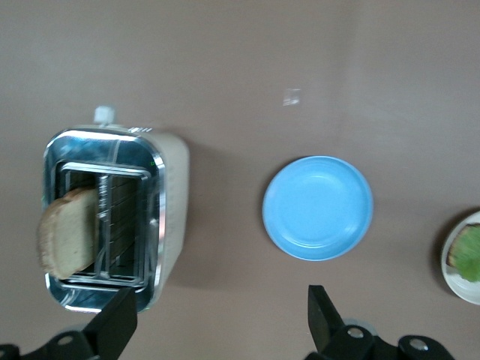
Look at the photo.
<question>If the photo were mistakenly rotated 180 degrees and then flipped top-to-bottom, which side of centre would the blue plate at x=317, y=202 be on, right or left?</question>
<answer>Left</answer>
<question>Suppose the image were accidentally flipped left-to-right. On which side of centre would the toaster then be, right or left?</question>
<answer>Right</answer>
<question>If we cropped this photo down to only its left half, would the blue plate at x=317, y=202 still be in it?</question>
<answer>No</answer>
<question>If this photo were printed and then turned round through a full circle, which side would the toaster be on, left or right?</question>
<answer>Left</answer>
